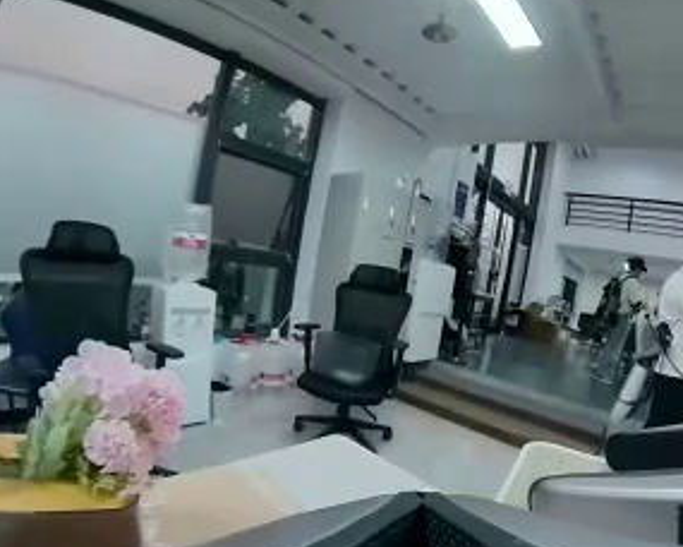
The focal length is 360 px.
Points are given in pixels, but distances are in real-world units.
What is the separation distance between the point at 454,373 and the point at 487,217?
2.457 meters

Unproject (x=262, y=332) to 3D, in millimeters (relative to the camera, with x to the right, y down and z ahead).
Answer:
(-686, 494, 3116)

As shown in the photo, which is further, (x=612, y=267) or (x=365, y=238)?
(x=612, y=267)

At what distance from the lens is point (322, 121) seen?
326.1 centimetres

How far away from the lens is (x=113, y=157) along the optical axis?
7.462ft

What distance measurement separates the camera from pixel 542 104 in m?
2.878

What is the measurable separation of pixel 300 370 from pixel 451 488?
59.13 inches

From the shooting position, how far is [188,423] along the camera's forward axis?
2.044 metres

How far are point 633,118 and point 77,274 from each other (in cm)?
385.6

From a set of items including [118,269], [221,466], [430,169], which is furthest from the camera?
[430,169]

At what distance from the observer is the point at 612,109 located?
236.4 cm

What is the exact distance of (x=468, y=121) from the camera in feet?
11.450

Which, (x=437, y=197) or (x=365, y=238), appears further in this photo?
(x=437, y=197)

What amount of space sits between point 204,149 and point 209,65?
25.48 inches

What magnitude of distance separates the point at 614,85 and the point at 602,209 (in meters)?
2.284

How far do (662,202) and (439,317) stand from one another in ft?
10.865

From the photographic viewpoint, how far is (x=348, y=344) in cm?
205.8

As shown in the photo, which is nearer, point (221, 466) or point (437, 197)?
point (221, 466)

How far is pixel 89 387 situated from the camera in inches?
10.66

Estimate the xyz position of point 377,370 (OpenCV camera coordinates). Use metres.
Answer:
(0.197, 0.556, 2.020)

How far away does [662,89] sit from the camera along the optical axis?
199.1 centimetres

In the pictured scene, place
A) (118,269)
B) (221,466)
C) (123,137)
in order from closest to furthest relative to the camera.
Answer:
(221,466)
(118,269)
(123,137)

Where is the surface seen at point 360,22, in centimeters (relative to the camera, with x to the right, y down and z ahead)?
(7.7, -187.8, 249.7)
